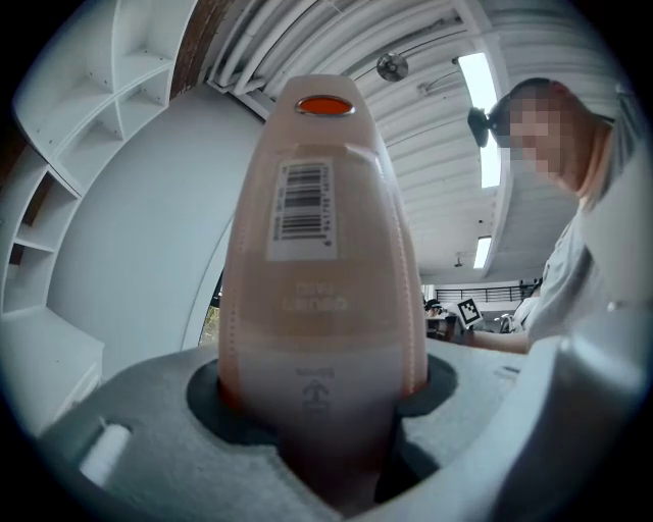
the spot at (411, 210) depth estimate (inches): 84
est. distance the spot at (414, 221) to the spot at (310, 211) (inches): 109
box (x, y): (321, 254)
